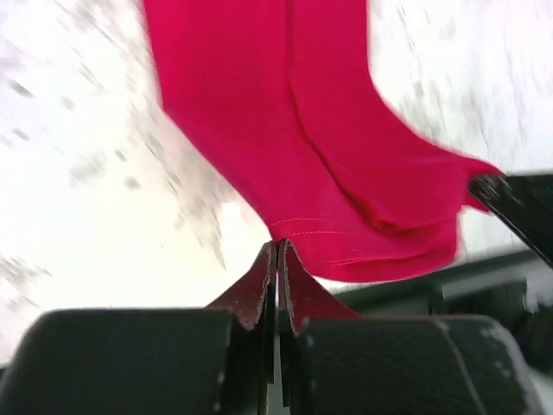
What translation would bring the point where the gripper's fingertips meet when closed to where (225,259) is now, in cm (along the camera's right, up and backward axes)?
(-5.4, -3.2, -18.4)

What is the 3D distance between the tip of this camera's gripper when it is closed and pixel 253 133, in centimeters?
18.8

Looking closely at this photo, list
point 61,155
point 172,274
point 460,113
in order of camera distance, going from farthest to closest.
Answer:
point 460,113 → point 172,274 → point 61,155

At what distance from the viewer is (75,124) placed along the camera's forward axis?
0.269m

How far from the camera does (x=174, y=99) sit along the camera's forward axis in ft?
0.962

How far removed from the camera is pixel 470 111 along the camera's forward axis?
443mm

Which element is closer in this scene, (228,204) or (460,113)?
(228,204)

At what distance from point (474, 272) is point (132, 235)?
1.493ft

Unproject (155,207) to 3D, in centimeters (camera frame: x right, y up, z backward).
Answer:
(-11.2, 0.1, -30.2)

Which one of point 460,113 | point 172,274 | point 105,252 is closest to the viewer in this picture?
point 105,252

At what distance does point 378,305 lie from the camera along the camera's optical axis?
1.380ft

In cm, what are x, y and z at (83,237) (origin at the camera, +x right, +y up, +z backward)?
(-16.6, -2.4, -28.1)

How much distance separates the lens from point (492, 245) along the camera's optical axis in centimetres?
49.6

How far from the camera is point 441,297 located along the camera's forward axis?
1.484 feet

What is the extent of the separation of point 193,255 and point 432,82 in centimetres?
34.6

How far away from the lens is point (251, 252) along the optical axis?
344 millimetres

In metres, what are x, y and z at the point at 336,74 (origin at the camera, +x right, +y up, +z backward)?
(0.057, 0.138, -0.347)

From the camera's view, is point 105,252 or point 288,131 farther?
point 288,131

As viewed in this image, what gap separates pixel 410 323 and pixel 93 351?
30 mm

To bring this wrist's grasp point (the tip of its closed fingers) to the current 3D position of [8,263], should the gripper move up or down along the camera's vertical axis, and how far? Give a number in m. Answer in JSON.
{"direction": "down", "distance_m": 0.024}

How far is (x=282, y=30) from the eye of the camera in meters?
0.323

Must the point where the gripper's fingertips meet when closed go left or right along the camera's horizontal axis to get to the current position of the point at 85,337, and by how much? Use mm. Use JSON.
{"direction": "left", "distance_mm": 17}

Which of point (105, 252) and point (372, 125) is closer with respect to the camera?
point (105, 252)

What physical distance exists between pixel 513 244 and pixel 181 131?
0.512 metres

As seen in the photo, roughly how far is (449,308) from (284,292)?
0.447m

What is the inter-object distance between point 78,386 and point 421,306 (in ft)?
1.576

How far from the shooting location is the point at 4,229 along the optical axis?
259 millimetres
